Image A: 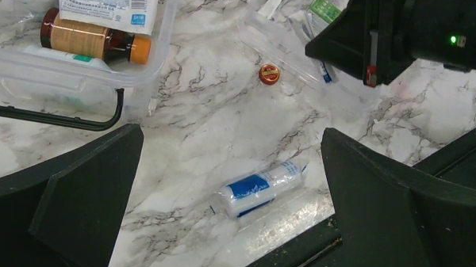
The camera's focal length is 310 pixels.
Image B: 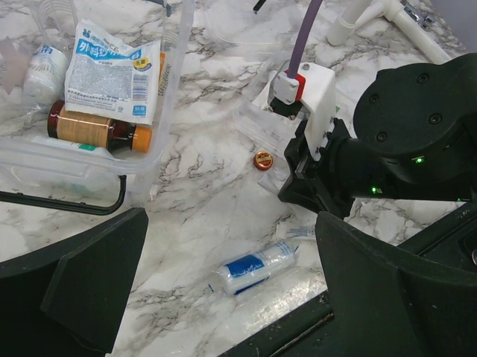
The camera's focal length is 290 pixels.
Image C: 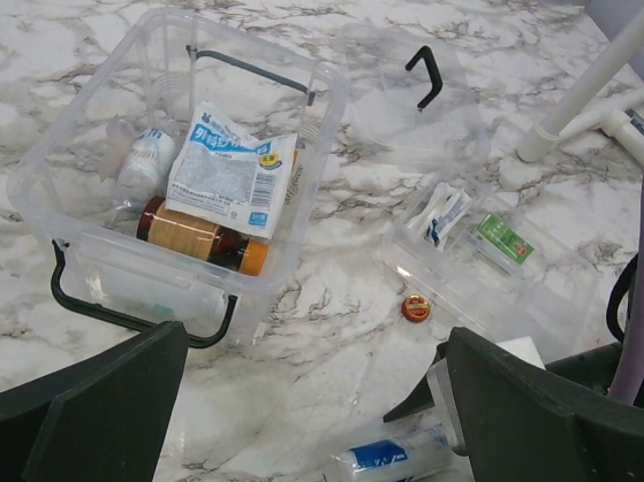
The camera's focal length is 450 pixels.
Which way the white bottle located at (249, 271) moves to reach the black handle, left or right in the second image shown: left.
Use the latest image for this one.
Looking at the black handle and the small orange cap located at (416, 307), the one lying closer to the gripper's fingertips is the black handle.
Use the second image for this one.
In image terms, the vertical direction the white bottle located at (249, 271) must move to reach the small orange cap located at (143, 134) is up.
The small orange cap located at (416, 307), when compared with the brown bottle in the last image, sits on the right.
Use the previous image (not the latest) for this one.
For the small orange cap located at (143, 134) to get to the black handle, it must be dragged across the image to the left.
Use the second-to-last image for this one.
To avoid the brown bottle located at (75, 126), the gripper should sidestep right.
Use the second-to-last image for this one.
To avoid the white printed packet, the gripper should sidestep right.
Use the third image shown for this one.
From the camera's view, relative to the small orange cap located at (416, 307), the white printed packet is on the left.
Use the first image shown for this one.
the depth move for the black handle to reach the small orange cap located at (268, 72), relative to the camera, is farther
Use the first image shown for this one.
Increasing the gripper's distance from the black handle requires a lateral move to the right.
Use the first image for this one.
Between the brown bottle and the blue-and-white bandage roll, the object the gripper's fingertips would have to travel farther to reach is the brown bottle.
